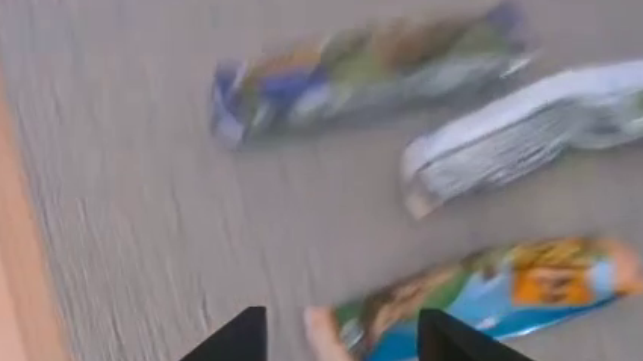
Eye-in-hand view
Is the gripper lined up with the blue-ended bar at column 359, row 65 to within 3 centimeters?
Options: No | Yes
No
Determine the displacement, expressed in the gripper frame, that brings the fingertips to the silver bar at column 563, row 118.
Options: left: 8.5 centimeters, down: 3.9 centimeters, forward: 8.8 centimeters | right: 8.5 centimeters, up: 3.9 centimeters, forward: 8.8 centimeters | left: 8.5 centimeters, up: 3.9 centimeters, forward: 8.8 centimeters | right: 8.5 centimeters, down: 3.9 centimeters, forward: 8.8 centimeters
right: 8.5 centimeters, up: 3.9 centimeters, forward: 8.8 centimeters
Along the gripper's pointing direction, how far is the fingertip plane from the orange-ended bar at column 480, row 301?
Options: 2.5 centimeters | 7.0 centimeters | 4.2 centimeters
7.0 centimeters
Exercise: find the lateral displacement from the fingertips to the orange-ended bar at column 480, row 301.
Options: right: 5.6 centimeters | left: 5.6 centimeters
right: 5.6 centimeters
What's the approach distance from the fingertips to the blue-ended bar at column 359, row 65?
Options: 10.7 centimeters | 21.3 centimeters | 5.4 centimeters | 2.7 centimeters
10.7 centimeters
